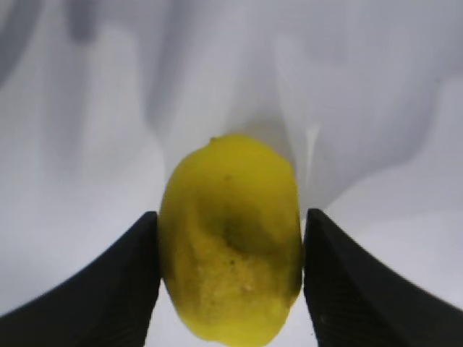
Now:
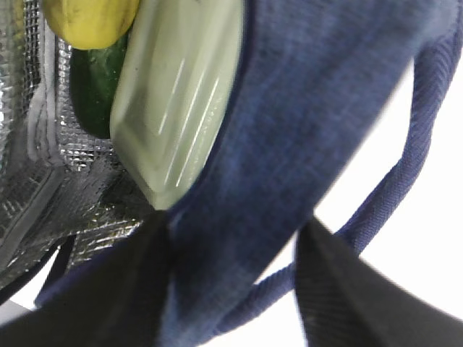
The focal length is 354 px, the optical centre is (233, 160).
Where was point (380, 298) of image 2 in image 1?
on the gripper
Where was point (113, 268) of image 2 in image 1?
on the gripper
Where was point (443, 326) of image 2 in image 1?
on the gripper
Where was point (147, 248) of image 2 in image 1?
on the gripper
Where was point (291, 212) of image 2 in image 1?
moved
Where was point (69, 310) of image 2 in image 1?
on the gripper
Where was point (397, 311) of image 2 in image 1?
on the gripper
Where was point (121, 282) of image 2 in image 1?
on the gripper
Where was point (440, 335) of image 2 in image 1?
on the gripper
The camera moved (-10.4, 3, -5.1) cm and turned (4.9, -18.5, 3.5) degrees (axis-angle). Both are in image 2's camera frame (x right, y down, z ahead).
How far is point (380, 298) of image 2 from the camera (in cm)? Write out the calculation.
In image 1: it moves with the camera, so can't triangulate
Estimated depth ≈ 7.0 cm
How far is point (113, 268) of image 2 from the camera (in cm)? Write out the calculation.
In image 1: it moves with the camera, so can't triangulate
Estimated depth ≈ 8.2 cm
